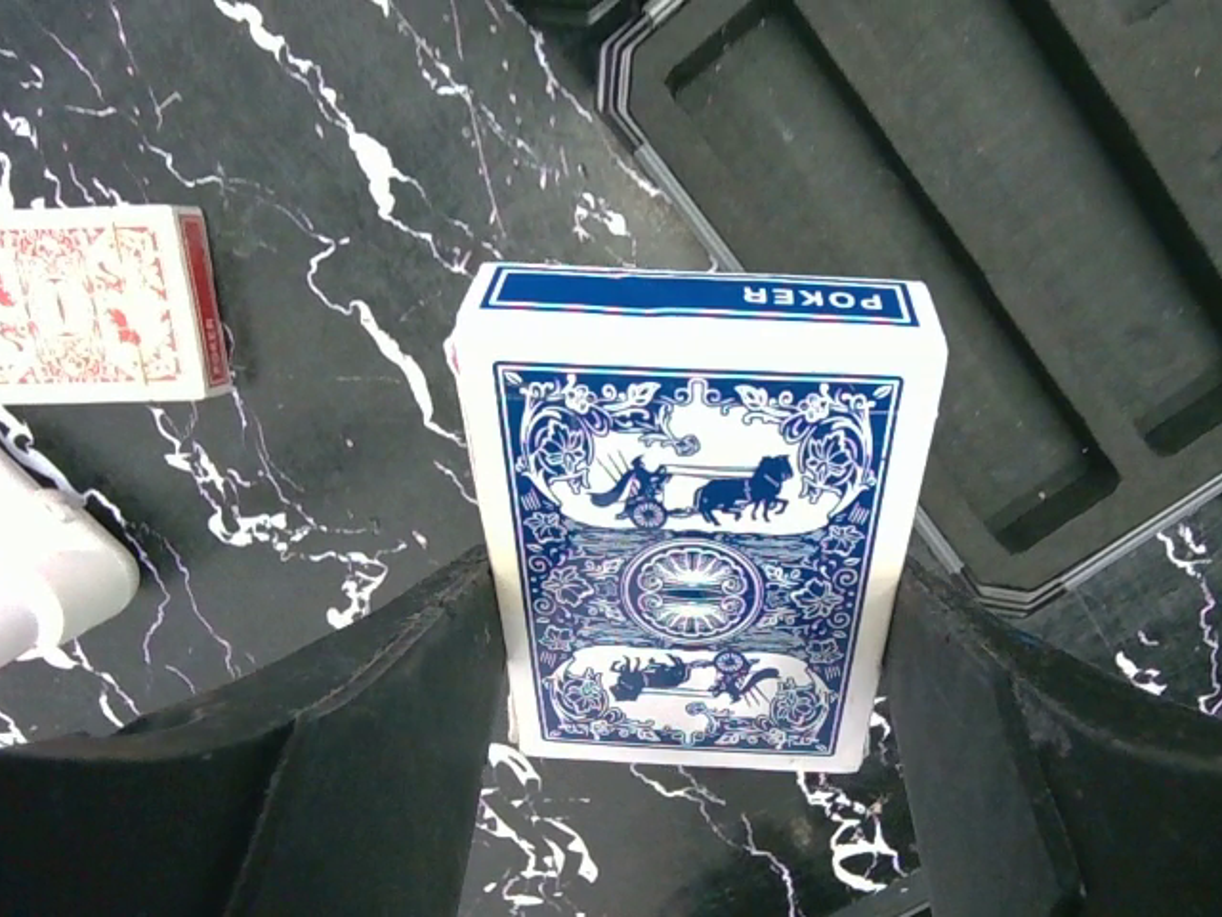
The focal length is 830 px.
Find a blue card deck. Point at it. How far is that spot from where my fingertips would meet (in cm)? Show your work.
Where the fingertips would meet: pixel (693, 564), depth ≈ 14.9 cm
Blue card deck: pixel (701, 405), depth ≈ 11.1 cm
Ahead = object depth − fingertip depth = 11.1 − 14.9 = -3.8 cm
Right of the fingertips ≈ 0.2 cm
Down from the fingertips ≈ -2.6 cm
Distance = √(ahead² + right² + down²) = √((-3.8)² + 0.2² + (-2.6)²) = 4.6 cm
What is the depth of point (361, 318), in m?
0.29
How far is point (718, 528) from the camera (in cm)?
12.2
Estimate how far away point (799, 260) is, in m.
0.23
